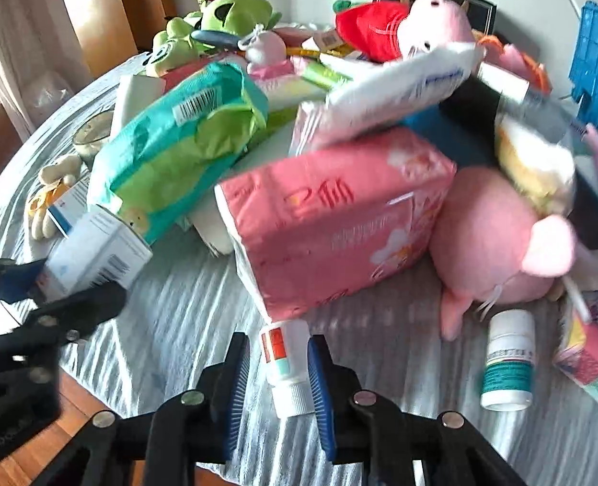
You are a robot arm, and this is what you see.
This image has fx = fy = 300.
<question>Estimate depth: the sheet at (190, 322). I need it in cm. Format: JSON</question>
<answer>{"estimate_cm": 18.1}</answer>
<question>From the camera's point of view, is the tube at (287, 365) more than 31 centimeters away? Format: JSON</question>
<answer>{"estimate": false}</answer>
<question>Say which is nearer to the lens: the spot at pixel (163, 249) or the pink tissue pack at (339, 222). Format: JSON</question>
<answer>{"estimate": "pink tissue pack at (339, 222)"}</answer>
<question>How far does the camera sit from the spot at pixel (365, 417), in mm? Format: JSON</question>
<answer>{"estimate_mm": 68}</answer>
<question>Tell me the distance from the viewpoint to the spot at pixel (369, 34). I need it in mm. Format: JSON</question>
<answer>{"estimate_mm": 283}</answer>
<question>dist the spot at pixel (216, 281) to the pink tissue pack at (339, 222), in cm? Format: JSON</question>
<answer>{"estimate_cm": 10.4}</answer>
